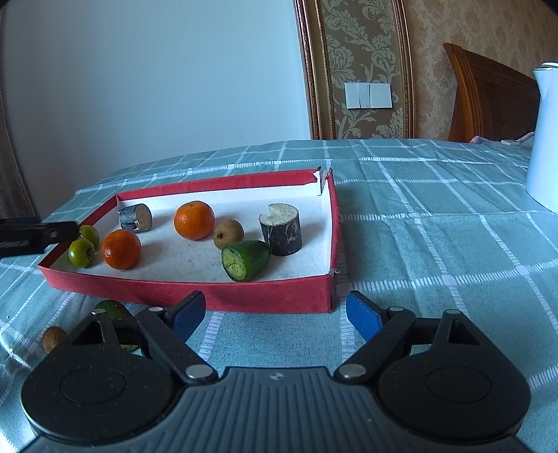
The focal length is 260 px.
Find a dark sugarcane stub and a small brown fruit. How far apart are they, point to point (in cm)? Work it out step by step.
Dark sugarcane stub: at (281, 233), depth ≈ 21.7 cm
Small brown fruit: at (229, 231), depth ≈ 23.5 cm
Difference across the image ≈ 4.7 cm
Depth difference = 23.5 − 21.7 = 1.8 cm
Distance = √(difference across the image² + depth difference²) = √(4.7² + 1.8²) = 5.0 cm
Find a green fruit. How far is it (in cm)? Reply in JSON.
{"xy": [82, 250], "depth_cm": 23.6}
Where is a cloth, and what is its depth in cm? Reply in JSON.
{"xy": [442, 227], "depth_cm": 23.5}
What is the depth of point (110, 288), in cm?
18.6
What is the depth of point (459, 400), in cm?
3.8
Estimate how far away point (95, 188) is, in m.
0.544
